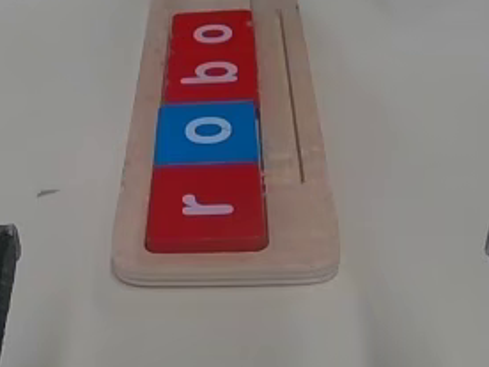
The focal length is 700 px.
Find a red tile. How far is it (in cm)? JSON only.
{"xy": [206, 210], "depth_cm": 18.5}
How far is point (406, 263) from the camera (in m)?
0.18
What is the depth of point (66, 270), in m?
0.18
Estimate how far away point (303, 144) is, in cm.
20.9
